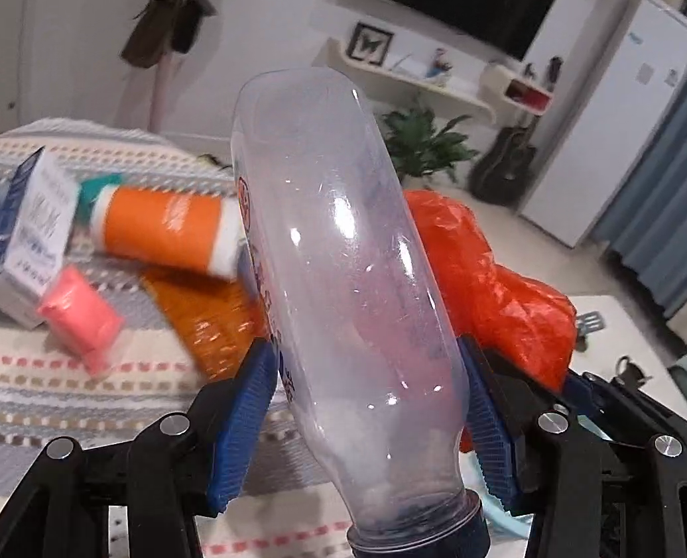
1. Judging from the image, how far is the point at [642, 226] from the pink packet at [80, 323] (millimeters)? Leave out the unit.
2824
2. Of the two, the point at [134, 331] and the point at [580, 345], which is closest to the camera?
point at [134, 331]
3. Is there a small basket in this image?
Nope.
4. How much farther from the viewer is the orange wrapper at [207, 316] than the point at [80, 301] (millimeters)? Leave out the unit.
65
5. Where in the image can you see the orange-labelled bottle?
[166, 230]
